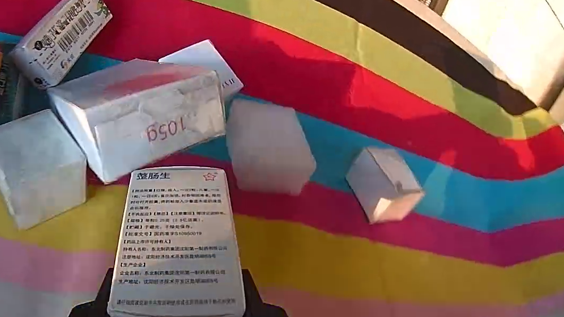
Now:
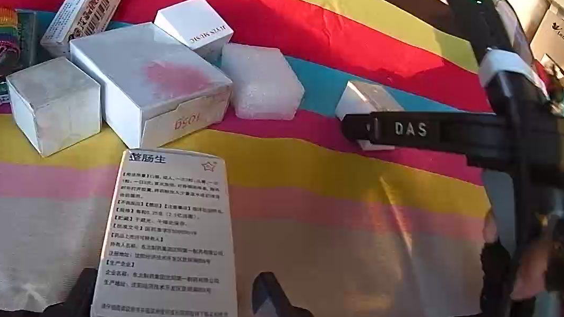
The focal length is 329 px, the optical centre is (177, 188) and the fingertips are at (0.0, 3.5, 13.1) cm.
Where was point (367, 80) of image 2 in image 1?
[385, 146]
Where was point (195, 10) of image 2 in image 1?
[203, 59]
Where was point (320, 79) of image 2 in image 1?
[335, 145]
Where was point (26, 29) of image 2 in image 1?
[11, 70]
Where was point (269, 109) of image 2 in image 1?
[275, 180]
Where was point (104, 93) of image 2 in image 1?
[90, 152]
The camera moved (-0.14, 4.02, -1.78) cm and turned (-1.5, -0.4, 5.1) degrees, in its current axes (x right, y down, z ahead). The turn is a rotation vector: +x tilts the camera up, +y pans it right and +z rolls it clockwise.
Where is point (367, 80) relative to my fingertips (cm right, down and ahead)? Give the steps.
Same point in image 1: (385, 146)
Lens distortion: too large to triangulate
Depth by eye ≈ 26.5 cm
Right of the camera ≈ 18.2 cm
Down from the camera ≈ -10.4 cm
Offset = (right, down, depth) - fingertips = (18.2, -10.4, 26.5) - (0.0, 3.5, 13.1) = (18.2, -13.9, 13.4) cm
Between the fingers? no
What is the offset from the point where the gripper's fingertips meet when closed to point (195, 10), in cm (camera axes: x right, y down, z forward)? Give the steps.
Same point in image 1: (203, 59)
Lens distortion: too large to triangulate
Depth by eye ≈ 20.6 cm
Right of the camera ≈ 1.2 cm
Down from the camera ≈ -12.5 cm
Offset = (right, down, depth) - fingertips = (1.2, -12.5, 20.6) - (0.0, 3.5, 13.1) = (1.2, -16.0, 7.5) cm
Between the fingers? no
